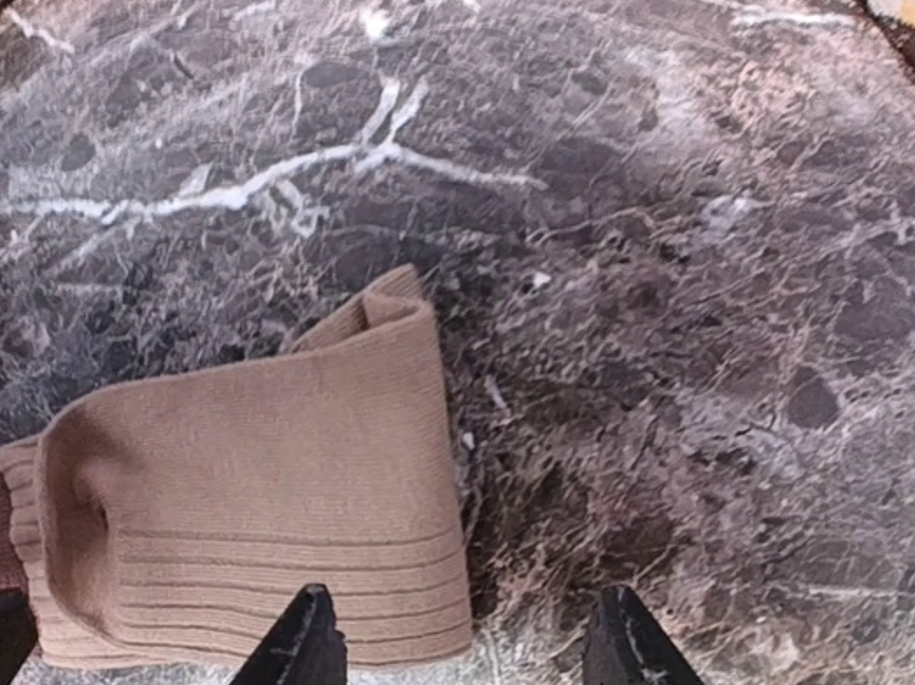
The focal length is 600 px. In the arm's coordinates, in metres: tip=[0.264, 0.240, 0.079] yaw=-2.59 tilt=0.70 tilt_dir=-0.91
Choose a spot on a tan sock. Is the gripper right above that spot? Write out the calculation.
Tan sock: pixel (179, 503)
Where the gripper would land: (493, 553)
Gap right in the image ≈ -0.082 m
Gap up in the image ≈ 0.010 m
Image right, in the arm's axes = (cos(yaw), sin(yaw)) = (cos(-2.59), sin(-2.59)) = (-0.852, -0.524)
Image up, in the arm's axes = (-sin(yaw), cos(yaw)) = (0.524, -0.852)
Move = gap right · image right + gap up · image up = -0.082 · (-0.852, -0.524) + 0.010 · (0.524, -0.852) = (0.075, 0.034) m
New position = tip + move = (0.264, 0.240) + (0.075, 0.034) = (0.339, 0.274) m
Distance to move = √(0.075² + 0.034²) = 0.082 m
Lined up (within 0.02 m)? 0.082 ≥ 0.02, so no
